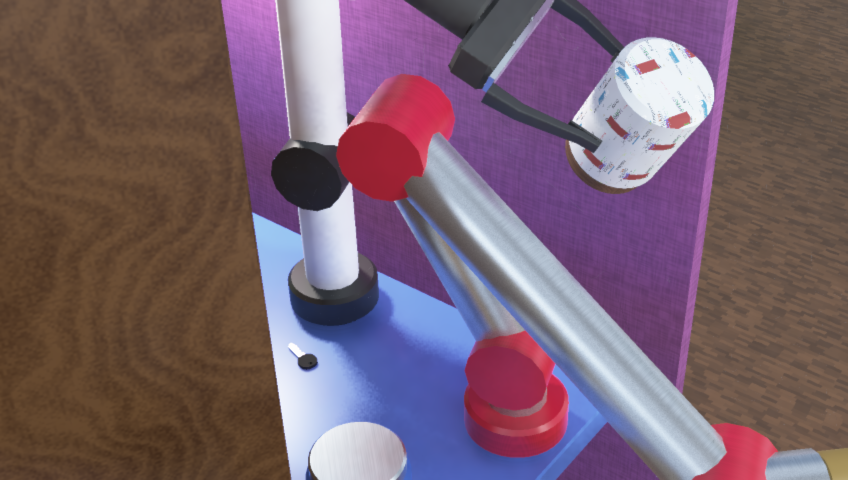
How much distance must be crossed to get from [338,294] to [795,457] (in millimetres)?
502

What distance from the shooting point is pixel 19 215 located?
628mm

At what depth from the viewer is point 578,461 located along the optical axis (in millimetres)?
1373

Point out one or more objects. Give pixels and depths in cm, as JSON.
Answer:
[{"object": "jar", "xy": [640, 114], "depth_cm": 91.5}]

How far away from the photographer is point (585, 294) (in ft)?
2.860

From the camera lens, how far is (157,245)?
2.225 ft

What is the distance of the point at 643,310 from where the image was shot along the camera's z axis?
3.879 ft

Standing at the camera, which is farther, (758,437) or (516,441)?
(516,441)

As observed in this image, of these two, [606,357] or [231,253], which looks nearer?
[231,253]

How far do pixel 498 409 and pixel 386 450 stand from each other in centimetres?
16.6

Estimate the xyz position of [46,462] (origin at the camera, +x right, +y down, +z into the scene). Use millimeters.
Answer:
(-240, 141, 728)

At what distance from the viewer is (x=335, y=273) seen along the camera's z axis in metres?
1.169

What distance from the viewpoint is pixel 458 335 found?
1.170 m

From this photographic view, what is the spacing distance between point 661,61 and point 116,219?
48.4 cm

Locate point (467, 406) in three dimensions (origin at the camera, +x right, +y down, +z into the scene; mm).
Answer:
(40, 152, 1042)

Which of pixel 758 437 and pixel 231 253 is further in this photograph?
pixel 758 437

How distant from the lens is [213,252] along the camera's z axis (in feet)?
2.292

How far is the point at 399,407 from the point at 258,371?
1.123 ft
